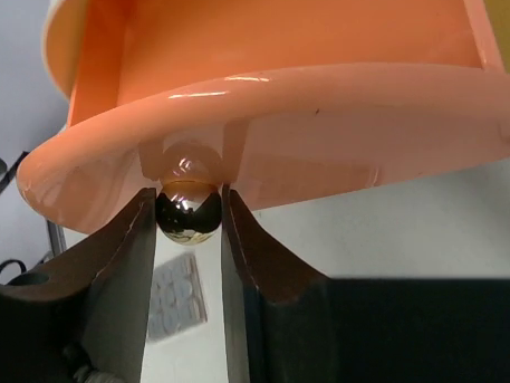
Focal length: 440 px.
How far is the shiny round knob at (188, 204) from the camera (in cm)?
14.4
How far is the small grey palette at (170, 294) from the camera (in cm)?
40.9
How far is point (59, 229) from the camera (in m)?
0.61
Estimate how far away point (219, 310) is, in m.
0.38
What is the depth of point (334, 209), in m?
0.34
